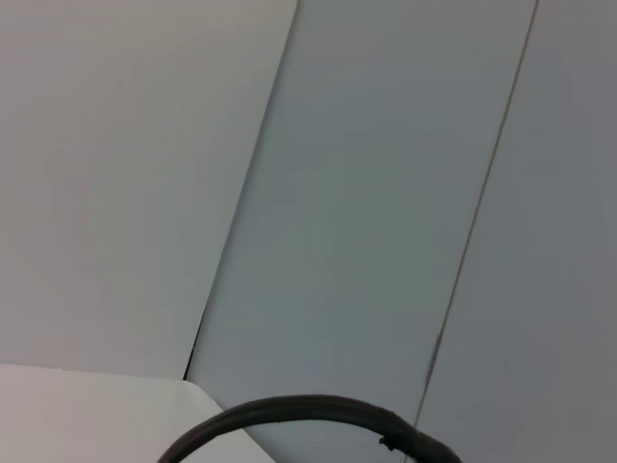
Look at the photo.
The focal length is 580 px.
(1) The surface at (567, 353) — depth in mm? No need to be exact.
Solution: 454 mm
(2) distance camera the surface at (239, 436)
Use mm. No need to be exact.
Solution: 693 mm
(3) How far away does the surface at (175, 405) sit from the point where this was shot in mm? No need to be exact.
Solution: 729 mm
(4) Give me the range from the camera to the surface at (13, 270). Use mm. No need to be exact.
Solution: 677 mm
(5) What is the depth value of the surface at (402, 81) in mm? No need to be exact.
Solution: 635 mm
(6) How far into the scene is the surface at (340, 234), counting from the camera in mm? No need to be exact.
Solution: 663 mm
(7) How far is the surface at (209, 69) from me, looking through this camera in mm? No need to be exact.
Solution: 754 mm
